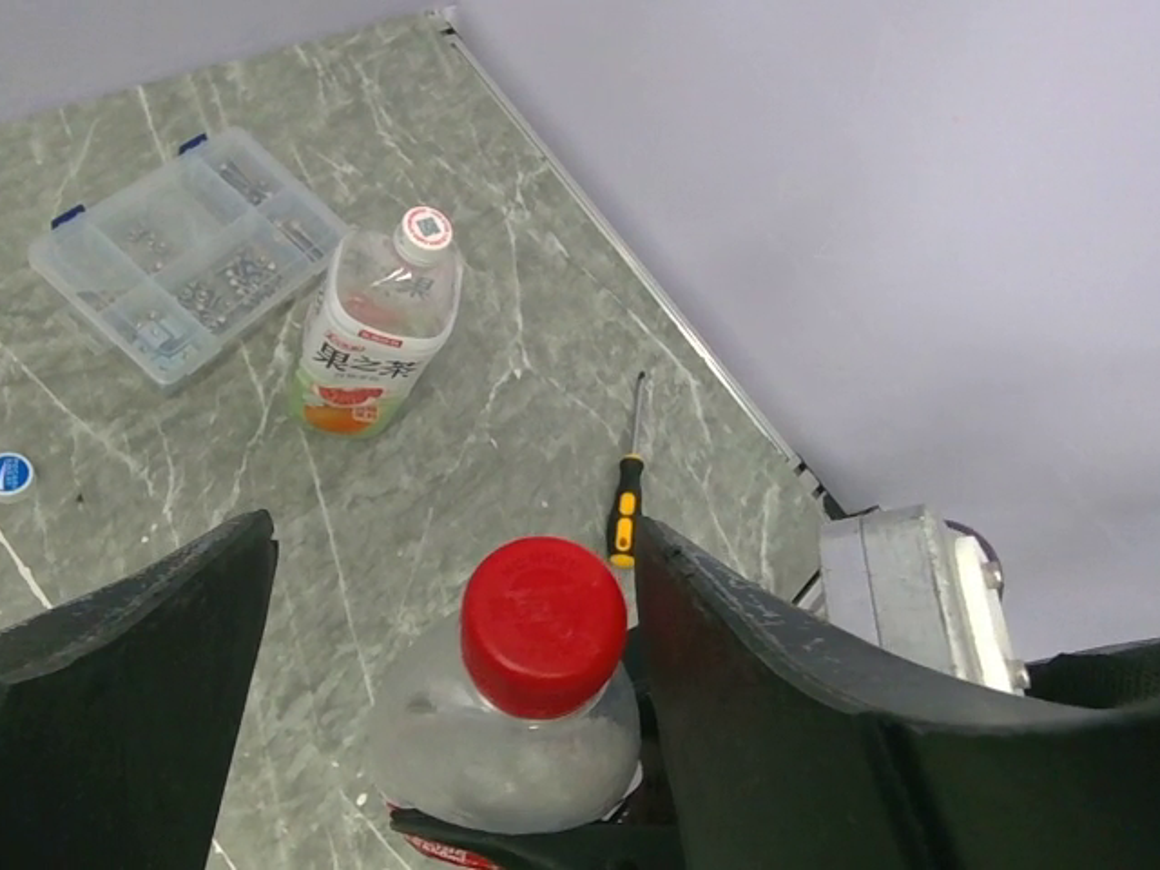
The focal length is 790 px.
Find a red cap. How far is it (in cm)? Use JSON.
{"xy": [542, 606], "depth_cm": 14.8}
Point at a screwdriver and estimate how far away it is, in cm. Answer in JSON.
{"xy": [629, 490], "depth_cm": 68.1}
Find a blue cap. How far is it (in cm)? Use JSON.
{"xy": [9, 470], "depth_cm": 50.4}
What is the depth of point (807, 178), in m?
0.687
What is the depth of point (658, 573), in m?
0.123
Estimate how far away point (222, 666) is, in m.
0.117
